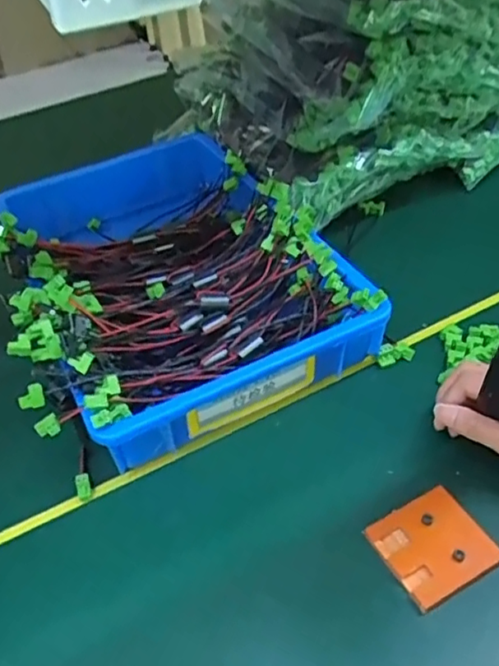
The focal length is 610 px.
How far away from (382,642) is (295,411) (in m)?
0.20

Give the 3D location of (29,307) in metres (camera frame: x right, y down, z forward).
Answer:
(-0.201, -0.023, 0.557)

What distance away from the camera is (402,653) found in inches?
17.01

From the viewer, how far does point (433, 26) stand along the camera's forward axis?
2.048ft

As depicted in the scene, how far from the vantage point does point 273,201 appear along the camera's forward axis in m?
0.67

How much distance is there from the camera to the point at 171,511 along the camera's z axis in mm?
510

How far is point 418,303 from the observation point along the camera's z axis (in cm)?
106.8

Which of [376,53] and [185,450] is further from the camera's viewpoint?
[376,53]

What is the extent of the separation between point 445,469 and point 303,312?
195 mm

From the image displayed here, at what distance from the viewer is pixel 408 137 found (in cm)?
70.8

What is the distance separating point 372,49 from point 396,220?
0.32 m

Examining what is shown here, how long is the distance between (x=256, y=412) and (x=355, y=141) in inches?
13.64

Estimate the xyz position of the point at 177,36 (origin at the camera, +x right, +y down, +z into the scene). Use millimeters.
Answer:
(-279, -1157, 2384)

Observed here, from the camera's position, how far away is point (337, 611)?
452 millimetres

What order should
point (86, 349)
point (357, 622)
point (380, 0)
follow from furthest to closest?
point (380, 0) → point (86, 349) → point (357, 622)

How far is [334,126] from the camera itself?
0.64 m

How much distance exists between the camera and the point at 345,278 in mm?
589

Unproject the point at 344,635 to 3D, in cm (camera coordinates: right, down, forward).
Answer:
(6.8, 21.9, 44.2)

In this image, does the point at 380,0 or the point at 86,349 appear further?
the point at 380,0

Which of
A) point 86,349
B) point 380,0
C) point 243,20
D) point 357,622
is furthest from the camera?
point 243,20

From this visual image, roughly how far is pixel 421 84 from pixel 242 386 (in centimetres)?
37.7

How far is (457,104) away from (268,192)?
0.808 ft

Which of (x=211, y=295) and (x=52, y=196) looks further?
(x=52, y=196)
